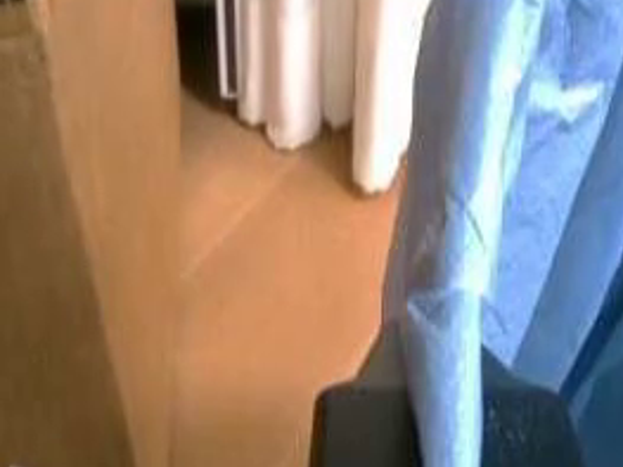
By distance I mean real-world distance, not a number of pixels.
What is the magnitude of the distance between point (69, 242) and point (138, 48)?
0.146m

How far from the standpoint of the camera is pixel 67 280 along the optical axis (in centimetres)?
32.3

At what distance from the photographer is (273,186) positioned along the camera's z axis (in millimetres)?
650

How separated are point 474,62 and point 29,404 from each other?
0.296m

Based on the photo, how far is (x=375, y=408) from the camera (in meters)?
0.116

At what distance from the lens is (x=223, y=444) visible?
1.694ft

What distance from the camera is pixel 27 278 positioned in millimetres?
318

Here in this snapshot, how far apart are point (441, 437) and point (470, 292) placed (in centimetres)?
1.8

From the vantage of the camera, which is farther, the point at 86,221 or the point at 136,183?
the point at 136,183

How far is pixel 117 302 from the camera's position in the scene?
1.185ft

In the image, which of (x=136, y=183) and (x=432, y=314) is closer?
(x=432, y=314)

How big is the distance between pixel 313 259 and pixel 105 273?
284 millimetres

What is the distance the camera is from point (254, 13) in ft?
2.052

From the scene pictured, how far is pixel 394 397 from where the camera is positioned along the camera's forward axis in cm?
11.7

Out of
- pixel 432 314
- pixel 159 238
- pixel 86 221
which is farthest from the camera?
pixel 159 238

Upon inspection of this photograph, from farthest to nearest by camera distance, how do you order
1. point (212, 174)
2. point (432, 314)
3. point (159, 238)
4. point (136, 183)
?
point (212, 174) > point (159, 238) > point (136, 183) > point (432, 314)

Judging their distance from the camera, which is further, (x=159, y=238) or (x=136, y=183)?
(x=159, y=238)

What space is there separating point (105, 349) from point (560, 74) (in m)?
0.246

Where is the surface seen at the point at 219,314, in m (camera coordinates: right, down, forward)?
(-0.068, 0.046, 0.576)

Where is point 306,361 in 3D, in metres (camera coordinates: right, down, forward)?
(-0.003, 0.071, 0.557)

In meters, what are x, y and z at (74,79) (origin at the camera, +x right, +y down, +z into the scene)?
(-0.087, -0.042, 0.299)

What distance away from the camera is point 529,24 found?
12.7 centimetres

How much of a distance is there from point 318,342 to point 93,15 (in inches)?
11.18
